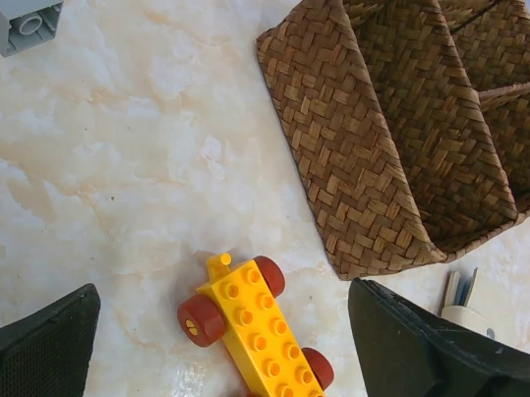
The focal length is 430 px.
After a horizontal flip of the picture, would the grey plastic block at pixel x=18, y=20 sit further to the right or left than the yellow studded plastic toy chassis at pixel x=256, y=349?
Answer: Right.
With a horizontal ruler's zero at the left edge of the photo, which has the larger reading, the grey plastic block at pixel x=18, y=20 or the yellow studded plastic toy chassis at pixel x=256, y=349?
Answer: The yellow studded plastic toy chassis.
